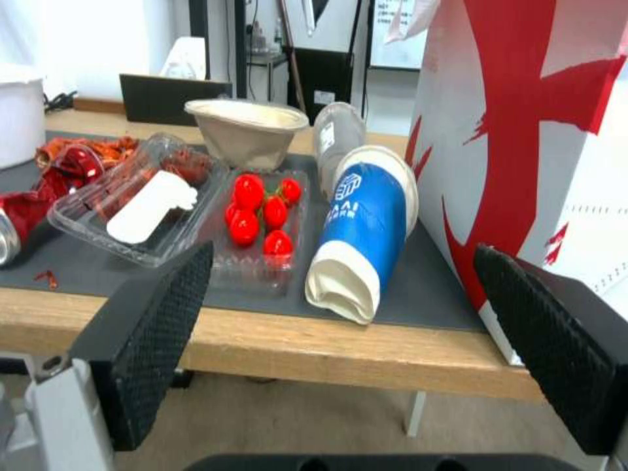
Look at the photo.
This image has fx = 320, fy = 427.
the spot at pixel (446, 86) further than 52cm from cam
(yes/no) no
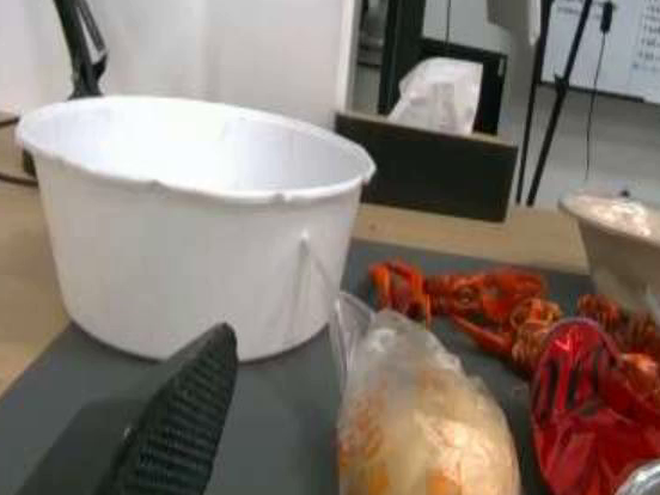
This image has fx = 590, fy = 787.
the spot at pixel (224, 12) further than 39cm from cam
(yes/no) yes
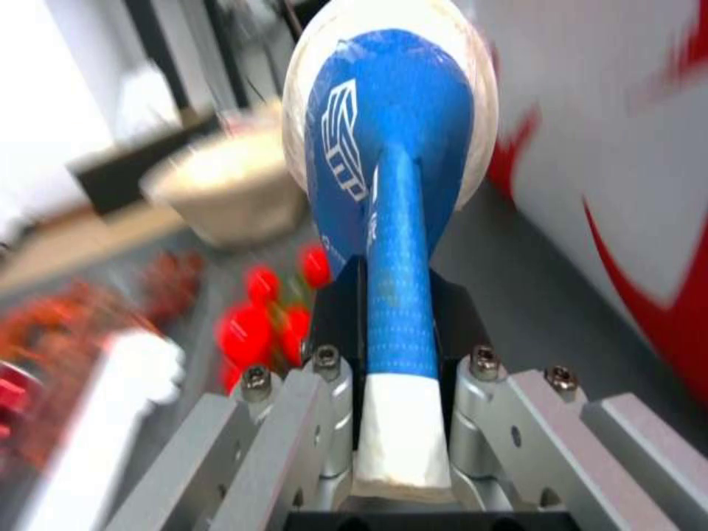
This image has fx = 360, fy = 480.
the spot at pixel (569, 127) further than 24cm from cam
(yes/no) no
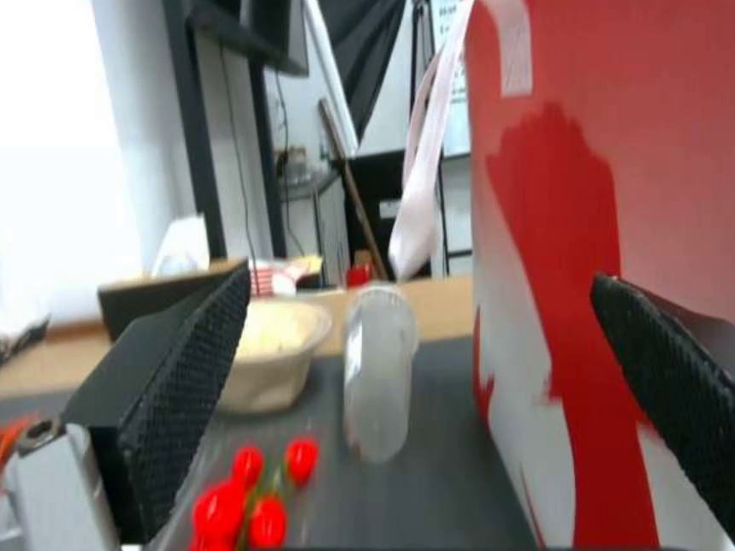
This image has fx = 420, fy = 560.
the spot at pixel (130, 9) further than 35cm from cam
(yes/no) yes
